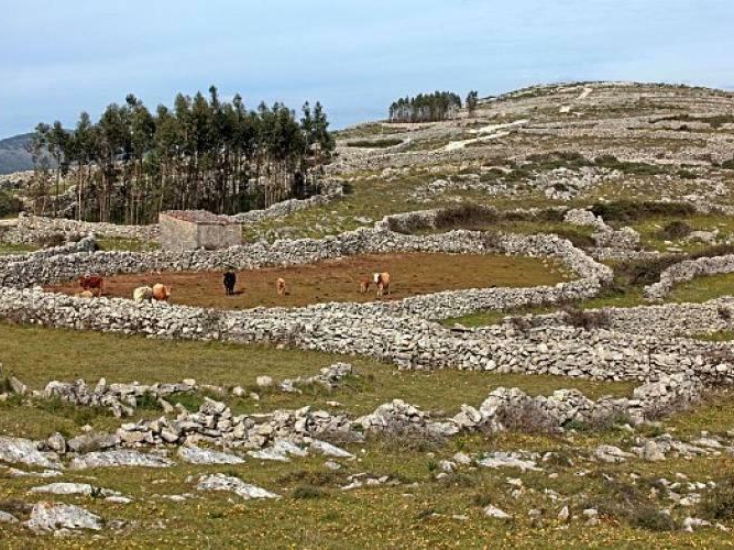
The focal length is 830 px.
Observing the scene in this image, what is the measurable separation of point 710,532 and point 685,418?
1141 centimetres

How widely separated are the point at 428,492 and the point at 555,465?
13.5 ft

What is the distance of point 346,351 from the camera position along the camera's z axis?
1337 inches

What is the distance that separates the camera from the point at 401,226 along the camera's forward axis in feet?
230

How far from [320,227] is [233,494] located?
54.9 meters

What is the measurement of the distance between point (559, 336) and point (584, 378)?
4.12m

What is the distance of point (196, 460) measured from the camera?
61.8 ft

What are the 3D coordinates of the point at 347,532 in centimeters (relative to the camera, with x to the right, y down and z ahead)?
(-34, 450, 1448)

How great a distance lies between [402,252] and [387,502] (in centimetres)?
4726

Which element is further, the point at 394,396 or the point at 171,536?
the point at 394,396

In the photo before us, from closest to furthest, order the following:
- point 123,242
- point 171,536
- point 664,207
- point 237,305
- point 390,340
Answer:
point 171,536, point 390,340, point 237,305, point 123,242, point 664,207

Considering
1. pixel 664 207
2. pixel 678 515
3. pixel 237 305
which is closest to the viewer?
pixel 678 515

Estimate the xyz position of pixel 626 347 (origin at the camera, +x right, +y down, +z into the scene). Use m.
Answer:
(10.44, 2.90, 33.17)

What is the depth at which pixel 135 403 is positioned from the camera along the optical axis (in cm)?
2356

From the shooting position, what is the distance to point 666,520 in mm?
15533

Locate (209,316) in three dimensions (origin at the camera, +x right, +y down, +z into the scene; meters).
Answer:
(-6.66, 1.75, 35.24)

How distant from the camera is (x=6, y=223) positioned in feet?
253

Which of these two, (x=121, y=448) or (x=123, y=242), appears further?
(x=123, y=242)

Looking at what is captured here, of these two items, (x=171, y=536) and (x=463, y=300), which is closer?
(x=171, y=536)

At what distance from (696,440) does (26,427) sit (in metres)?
17.8

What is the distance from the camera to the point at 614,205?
77997mm

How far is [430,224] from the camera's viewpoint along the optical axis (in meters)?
72.2

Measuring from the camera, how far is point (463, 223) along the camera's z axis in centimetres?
7231
